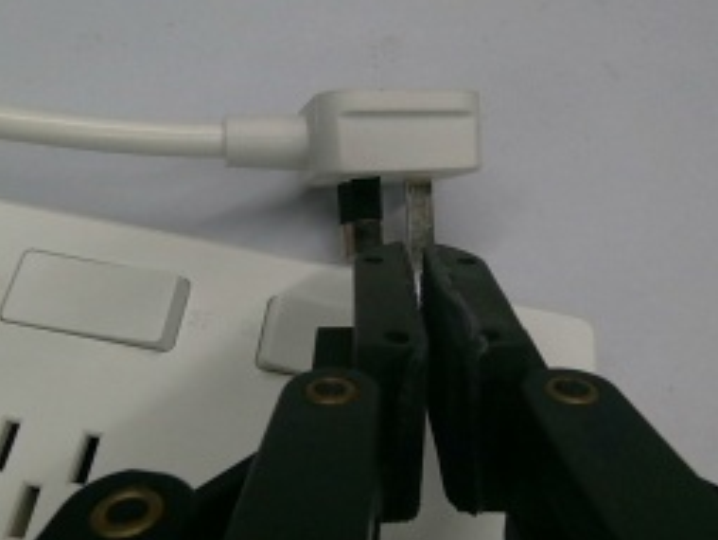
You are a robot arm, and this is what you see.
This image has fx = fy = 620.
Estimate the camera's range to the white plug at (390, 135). 4.7 inches from the camera.
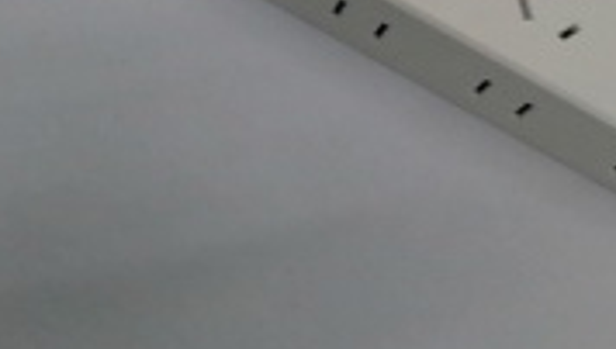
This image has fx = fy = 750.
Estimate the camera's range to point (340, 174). 7.6 inches from the camera.
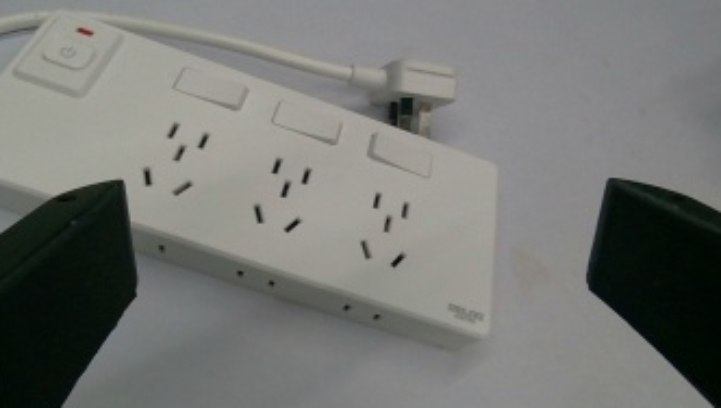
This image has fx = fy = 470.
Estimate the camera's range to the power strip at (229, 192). 7.1 inches from the camera.
